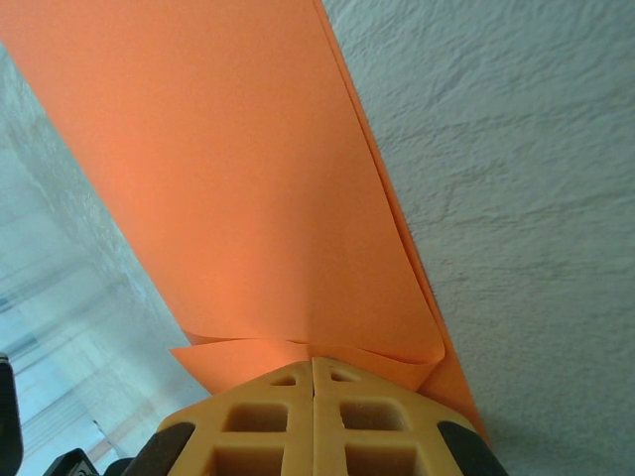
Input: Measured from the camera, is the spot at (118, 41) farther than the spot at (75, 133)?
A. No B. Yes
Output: A
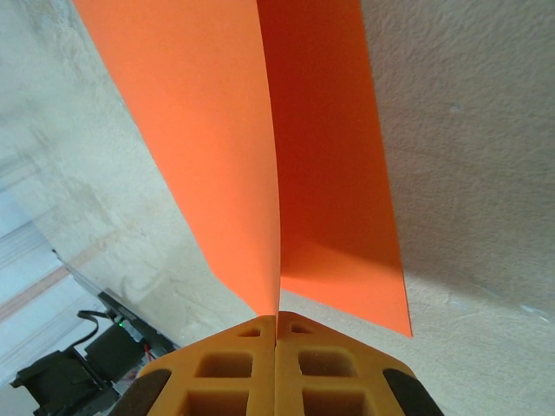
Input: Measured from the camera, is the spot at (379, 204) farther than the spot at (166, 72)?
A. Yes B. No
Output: B
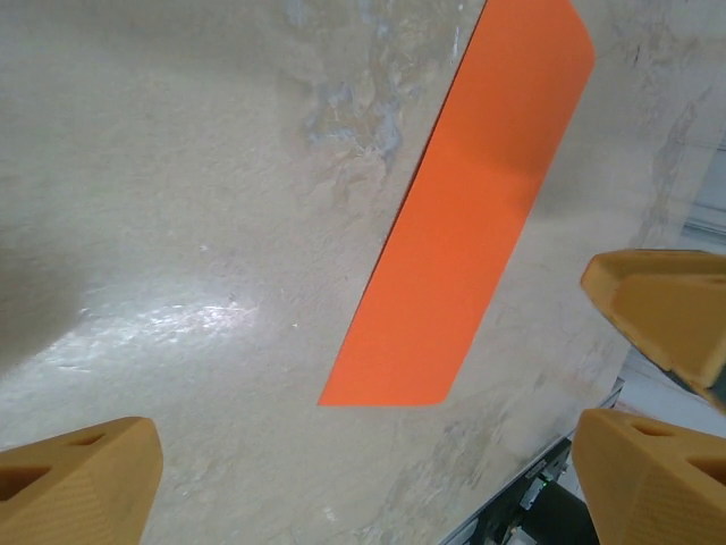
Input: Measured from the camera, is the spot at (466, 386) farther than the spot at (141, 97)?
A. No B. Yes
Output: B
